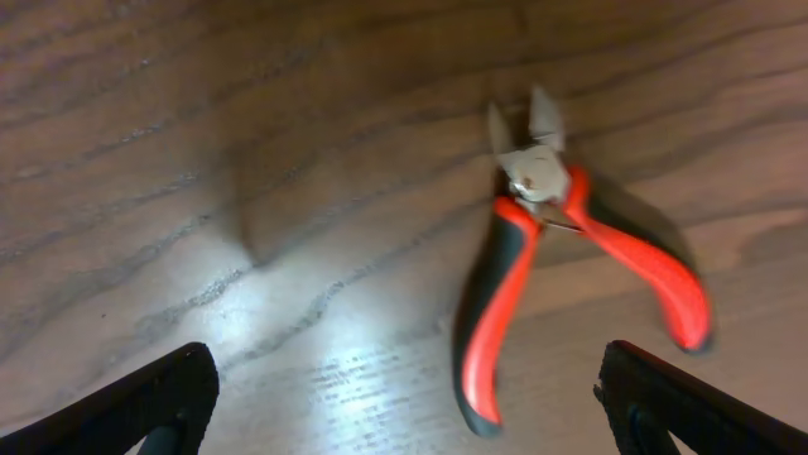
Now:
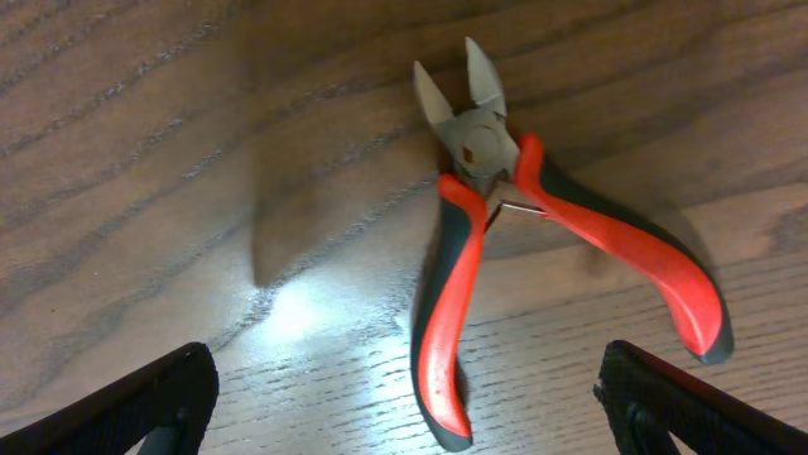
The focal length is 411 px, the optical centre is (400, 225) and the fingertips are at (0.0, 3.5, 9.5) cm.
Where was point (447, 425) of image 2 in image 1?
[485, 415]
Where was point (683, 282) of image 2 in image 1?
[681, 289]
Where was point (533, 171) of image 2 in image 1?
[581, 197]
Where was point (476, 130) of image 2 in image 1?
[536, 162]
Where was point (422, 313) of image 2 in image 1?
[466, 317]
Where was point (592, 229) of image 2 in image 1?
[620, 246]
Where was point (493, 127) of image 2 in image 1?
[549, 159]
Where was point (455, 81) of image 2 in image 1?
[514, 117]
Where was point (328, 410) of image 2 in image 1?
[367, 404]
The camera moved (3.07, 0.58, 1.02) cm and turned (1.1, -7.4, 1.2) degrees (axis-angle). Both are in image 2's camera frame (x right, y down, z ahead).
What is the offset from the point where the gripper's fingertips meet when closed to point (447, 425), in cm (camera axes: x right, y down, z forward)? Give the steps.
Match in image 1: (485, 415)
Lens distortion: small
Without the rotation = (485, 415) rotated by (-1.1, 7.4, -1.2) degrees = (548, 429)
Disparity in x = 548 - 447 = 101 px
Pixels from centre = 548 - 400 = 148 px
Depth = (focal length × move right - pixels from centre × move ahead) / disparity = (411 × 3.07 - 148 × 1.02) / 101 = (1261.77 - 150.96) / 101 = 1110.81 / 101 = 11.0 cm
Right of the camera = (x - centre x) × depth / focal length = (447 - 400) × 11.0 / 411 = 1.3 cm
Down from the camera = (y - centre y) × depth / focal length = (425 - 225) × 11.0 / 411 = 5.4 cm
From the fingertips = (right, down, depth) - fingertips = (1.3, 5.4, 11.0) - (0.0, 3.5, 9.5) = (1.3, 1.9, 1.5) cm
Between the fingers? no
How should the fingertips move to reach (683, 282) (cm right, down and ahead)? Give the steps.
Match in image 1: (681, 289)
Lens distortion: small
Without the rotation = (681, 289) rotated by (-1.1, 7.4, -1.2) degrees = (770, 297)
Disparity in x = 770 - 683 = 87 px
Pixels from centre = 770 - 400 = 370 px
Depth = (focal length × move right - pixels from centre × move ahead) / disparity = (411 × 3.07 - 370 × 1.02) / 87 = (1261.77 - 377.4) / 87 = 884.37 / 87 = 10.2 cm
Right of the camera = (x - centre x) × depth / focal length = (683 - 400) × 10.2 / 411 = 7.0 cm
Down from the camera = (y - centre y) × depth / focal length = (282 - 225) × 10.2 / 411 = 1.4 cm
From the fingertips = (right, down, depth) - fingertips = (7.0, 1.4, 10.2) - (0.0, 3.5, 9.5) = (7.0, -2.1, 0.7) cm
Between the fingers? no
